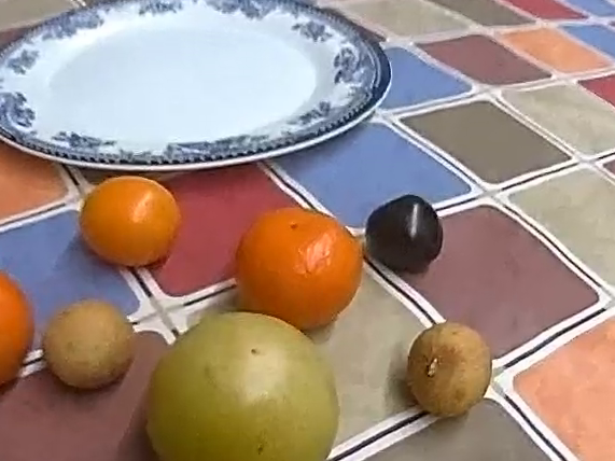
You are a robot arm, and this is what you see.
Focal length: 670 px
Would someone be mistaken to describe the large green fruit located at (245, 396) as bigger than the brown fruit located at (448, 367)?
no
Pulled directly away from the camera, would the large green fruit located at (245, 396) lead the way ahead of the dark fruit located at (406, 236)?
no
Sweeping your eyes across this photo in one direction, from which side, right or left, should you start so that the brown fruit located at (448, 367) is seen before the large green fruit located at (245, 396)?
right
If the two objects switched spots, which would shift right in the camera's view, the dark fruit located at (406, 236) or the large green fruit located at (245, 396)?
the large green fruit
